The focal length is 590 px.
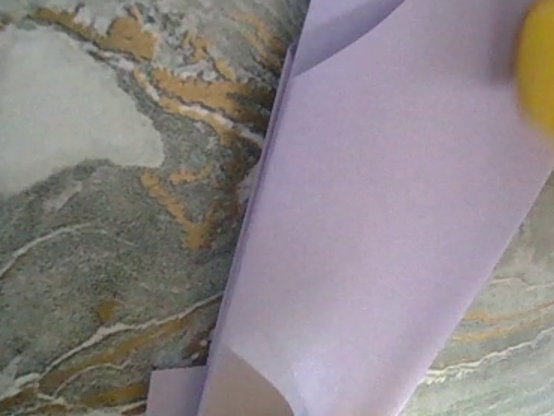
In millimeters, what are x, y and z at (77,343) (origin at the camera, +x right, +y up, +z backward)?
(-25, -17, -73)

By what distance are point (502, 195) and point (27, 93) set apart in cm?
7.3

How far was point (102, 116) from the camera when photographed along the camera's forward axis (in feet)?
0.227

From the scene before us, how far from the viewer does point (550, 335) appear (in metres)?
0.112

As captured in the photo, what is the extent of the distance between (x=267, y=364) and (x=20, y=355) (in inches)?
1.31

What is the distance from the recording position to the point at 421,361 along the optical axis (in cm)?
9.8

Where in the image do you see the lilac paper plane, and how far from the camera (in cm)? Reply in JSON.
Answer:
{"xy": [406, 224], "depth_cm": 8.9}

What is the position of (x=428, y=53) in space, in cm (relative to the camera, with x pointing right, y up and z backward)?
(2.2, 2.2, -8.4)

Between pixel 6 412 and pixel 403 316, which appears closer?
pixel 6 412

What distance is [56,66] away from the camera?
0.066 meters

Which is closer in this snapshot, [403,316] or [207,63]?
[207,63]

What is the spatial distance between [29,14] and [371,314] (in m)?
0.062

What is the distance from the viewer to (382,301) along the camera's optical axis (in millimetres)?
91

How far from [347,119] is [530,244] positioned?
1.84 inches

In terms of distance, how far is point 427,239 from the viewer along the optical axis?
9.2 centimetres

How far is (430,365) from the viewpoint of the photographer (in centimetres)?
10.0

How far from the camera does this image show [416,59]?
84 millimetres
